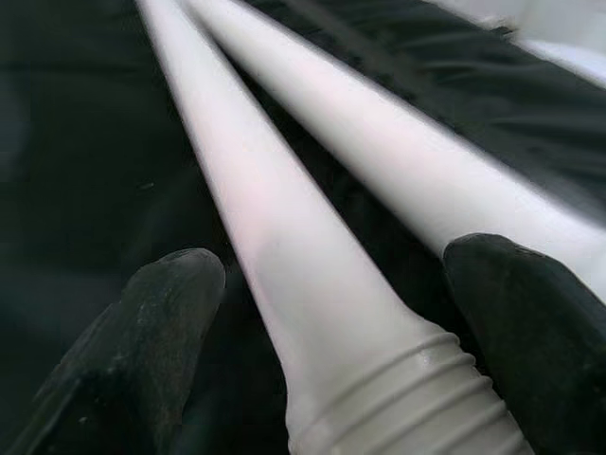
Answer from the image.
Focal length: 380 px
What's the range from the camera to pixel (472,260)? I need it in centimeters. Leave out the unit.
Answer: 8.9
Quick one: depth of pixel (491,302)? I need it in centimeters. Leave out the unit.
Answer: 8.1
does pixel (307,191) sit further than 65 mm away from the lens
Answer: yes
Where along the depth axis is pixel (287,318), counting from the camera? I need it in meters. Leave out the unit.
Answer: 0.113
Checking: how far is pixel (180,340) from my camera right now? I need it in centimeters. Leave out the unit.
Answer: 7.3
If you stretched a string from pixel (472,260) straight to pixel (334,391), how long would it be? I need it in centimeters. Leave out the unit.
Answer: 4.6
